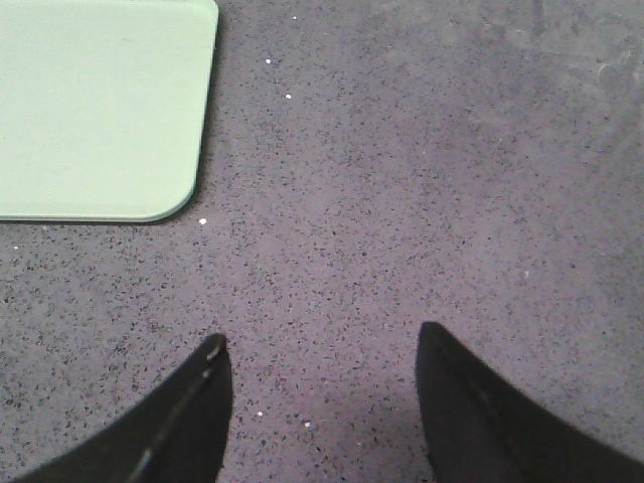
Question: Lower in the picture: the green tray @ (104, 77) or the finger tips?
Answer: the finger tips

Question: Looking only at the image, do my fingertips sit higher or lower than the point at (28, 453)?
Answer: higher

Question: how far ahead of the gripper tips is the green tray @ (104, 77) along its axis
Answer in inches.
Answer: 14

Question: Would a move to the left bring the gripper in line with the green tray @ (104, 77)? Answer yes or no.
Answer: yes

